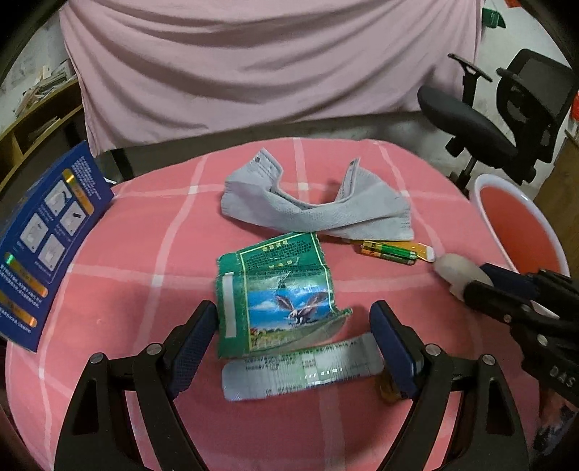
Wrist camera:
### Depth reading at the surface at (x=450, y=285)?
0.127 metres

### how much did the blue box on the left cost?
can't tell from the photo

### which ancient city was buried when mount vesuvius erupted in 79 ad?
pompeii was buried by the eruption, along with nearby herculaneum.

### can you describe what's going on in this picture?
black robotic fingers are reaching over a pink surface with a few small items on it, including a green item with a picture printed on it and a crumpled grey piece of cloth or paper. a blue box stands on the left and a pale pink cloth hangs at the back. there's also a black office-style chair in the top right.

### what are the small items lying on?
they're lying on a pink surface with faint lighter stripes.

